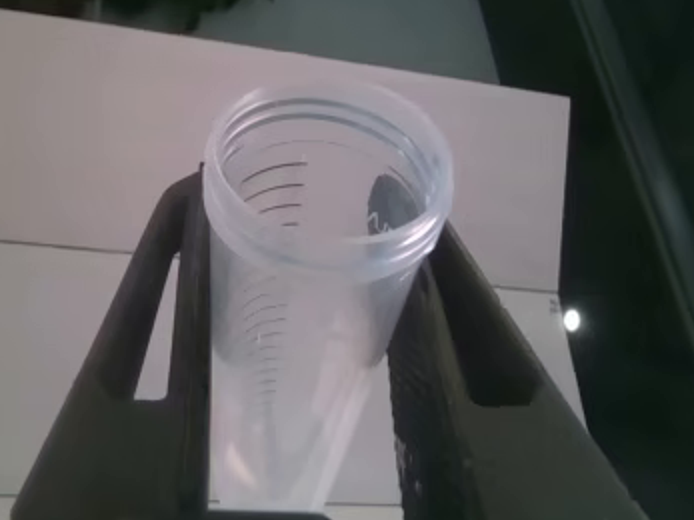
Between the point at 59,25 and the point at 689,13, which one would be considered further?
the point at 689,13

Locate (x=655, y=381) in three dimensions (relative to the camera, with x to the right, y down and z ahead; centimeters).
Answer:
(130.1, 51.4, 306.4)

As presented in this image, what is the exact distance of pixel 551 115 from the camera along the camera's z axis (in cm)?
128.6

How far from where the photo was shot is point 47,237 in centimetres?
103.6

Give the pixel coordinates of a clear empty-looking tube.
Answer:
[317, 261]

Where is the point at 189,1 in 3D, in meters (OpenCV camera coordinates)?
(-0.805, -1.328, 3.179)

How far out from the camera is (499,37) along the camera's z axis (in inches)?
153.31

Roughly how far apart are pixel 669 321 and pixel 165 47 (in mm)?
2630

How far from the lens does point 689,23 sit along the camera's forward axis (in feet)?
10.933

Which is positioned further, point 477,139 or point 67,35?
point 477,139

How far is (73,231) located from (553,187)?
2.900 ft

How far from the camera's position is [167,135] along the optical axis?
1113 mm

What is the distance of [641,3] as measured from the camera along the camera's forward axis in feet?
11.674

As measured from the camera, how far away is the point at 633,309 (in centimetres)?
320.3

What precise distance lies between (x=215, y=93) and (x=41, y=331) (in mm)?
511

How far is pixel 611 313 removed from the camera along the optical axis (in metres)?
3.286

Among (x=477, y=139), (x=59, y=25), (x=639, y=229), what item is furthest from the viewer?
(x=639, y=229)

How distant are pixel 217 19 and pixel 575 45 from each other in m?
1.909
